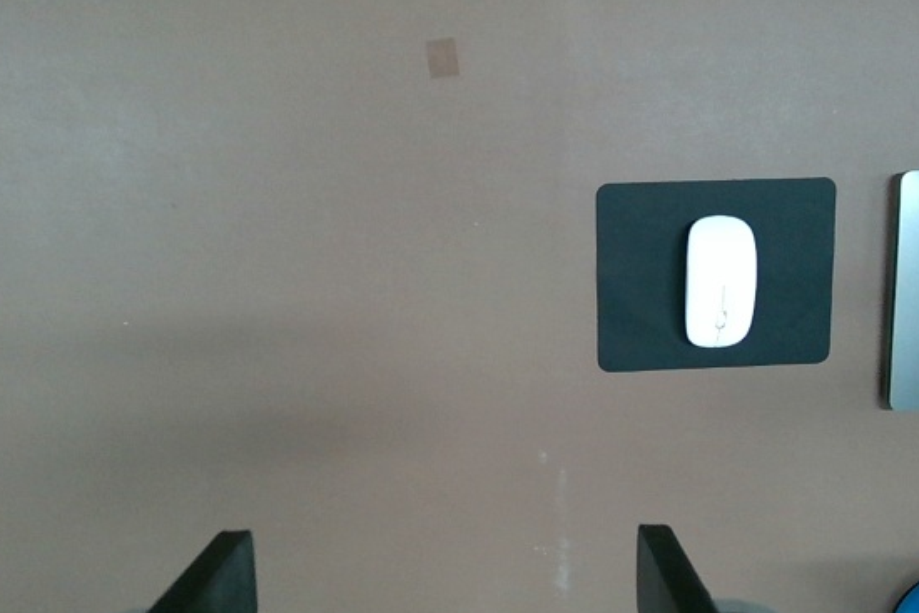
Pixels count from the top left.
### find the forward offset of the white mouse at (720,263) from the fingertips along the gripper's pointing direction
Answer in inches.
15.1 inches

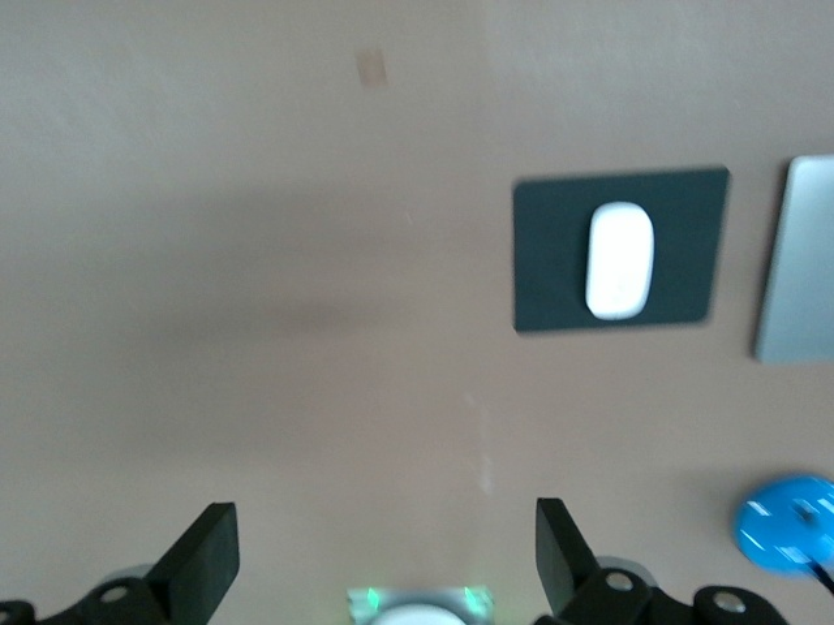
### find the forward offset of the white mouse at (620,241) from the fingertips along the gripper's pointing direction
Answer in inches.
13.1 inches

